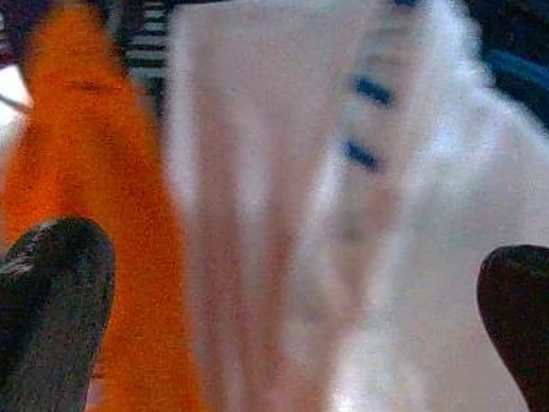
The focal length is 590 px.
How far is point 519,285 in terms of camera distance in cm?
9.0

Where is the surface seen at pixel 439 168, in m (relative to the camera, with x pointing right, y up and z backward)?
(0.066, 0.015, -0.234)

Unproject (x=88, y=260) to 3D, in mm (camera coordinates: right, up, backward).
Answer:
(-28, -8, -88)

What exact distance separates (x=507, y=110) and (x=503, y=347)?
0.16 m

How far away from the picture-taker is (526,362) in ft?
0.29

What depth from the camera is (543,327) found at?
0.08 meters

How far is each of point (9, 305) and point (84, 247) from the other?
0.067 ft

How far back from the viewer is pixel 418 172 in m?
0.24

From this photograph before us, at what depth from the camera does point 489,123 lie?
0.763 feet

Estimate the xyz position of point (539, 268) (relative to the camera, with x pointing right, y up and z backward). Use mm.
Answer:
(39, -9, -86)

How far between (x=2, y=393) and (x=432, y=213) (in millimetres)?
196

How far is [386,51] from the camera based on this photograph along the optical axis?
0.834ft

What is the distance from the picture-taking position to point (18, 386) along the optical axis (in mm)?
62

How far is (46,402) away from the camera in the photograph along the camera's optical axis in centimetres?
7.0

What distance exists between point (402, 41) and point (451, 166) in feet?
0.19

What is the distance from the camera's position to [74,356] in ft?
0.26
